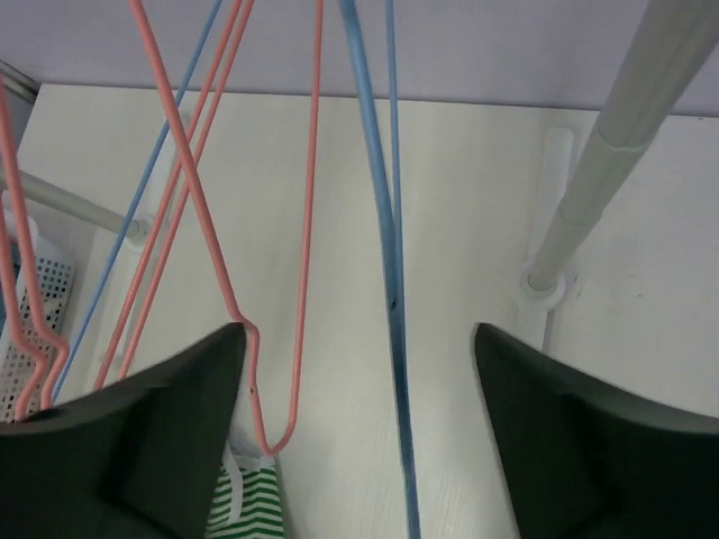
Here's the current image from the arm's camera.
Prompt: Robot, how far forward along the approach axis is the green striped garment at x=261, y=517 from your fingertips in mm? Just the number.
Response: 22

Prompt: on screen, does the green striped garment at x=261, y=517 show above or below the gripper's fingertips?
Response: below

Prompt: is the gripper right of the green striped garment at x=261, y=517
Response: yes

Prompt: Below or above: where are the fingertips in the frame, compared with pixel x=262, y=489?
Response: above

